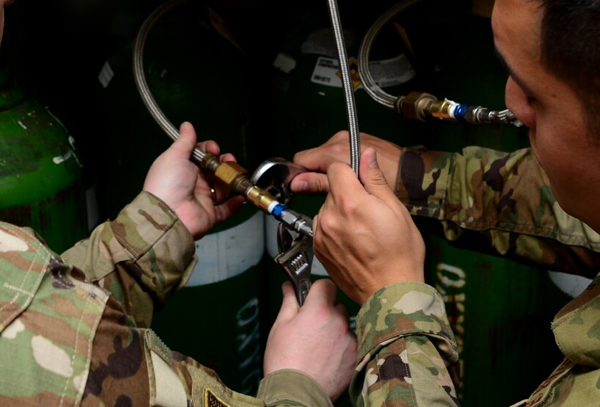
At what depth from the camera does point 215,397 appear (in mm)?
738

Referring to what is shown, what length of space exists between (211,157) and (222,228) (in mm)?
229

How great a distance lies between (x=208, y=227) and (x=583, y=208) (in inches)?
19.8

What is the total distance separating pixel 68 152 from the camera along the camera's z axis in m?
1.22

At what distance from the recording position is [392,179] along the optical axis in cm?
115

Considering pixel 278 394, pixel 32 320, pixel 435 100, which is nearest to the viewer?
pixel 32 320

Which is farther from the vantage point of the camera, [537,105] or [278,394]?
[278,394]

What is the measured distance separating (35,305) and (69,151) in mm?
605

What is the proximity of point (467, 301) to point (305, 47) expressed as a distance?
43 centimetres

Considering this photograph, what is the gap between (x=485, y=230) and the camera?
1.11m

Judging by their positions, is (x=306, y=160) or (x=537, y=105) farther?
(x=306, y=160)

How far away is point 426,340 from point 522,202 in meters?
0.27

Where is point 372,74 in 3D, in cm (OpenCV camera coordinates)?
(10, -18, 128)

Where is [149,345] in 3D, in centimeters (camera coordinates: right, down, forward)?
(-12, 11, 73)

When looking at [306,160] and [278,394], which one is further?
[306,160]

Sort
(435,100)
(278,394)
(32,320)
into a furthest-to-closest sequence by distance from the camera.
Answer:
(435,100)
(278,394)
(32,320)

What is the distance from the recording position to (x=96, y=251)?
1056 millimetres

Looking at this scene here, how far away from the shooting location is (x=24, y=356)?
2.02 ft

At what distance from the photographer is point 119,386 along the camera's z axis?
2.16 feet

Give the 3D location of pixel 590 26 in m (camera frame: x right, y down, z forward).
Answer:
(0.20, -0.13, 0.64)

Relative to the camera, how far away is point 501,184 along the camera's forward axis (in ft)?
3.57

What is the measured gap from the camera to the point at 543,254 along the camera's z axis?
109 centimetres

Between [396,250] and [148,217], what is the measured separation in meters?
0.30
